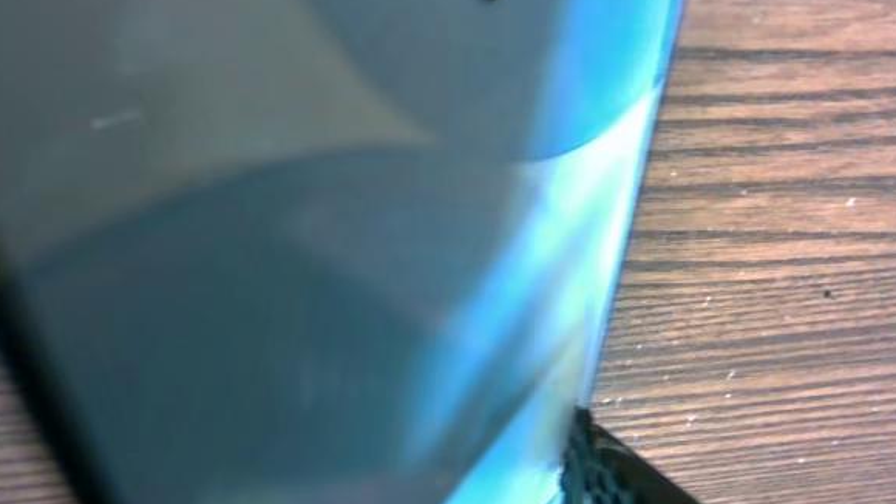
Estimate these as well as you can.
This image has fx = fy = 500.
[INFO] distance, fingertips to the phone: 55 millimeters
